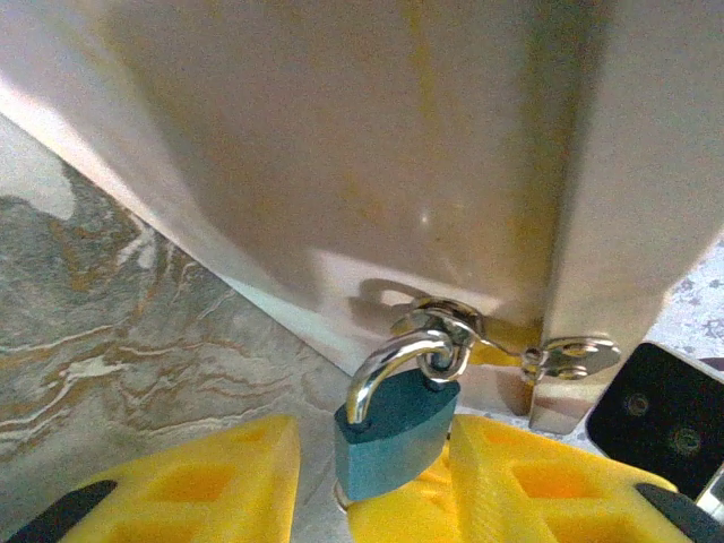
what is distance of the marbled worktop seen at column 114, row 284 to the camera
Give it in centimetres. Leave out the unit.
7.9

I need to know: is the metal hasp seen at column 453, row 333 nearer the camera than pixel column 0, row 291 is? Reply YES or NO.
NO

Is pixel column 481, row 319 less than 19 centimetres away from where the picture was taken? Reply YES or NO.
YES

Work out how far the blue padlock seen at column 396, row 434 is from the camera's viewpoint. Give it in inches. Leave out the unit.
3.4

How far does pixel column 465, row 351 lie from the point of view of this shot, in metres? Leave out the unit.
0.088

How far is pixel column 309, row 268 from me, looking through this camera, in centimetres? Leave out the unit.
9.4

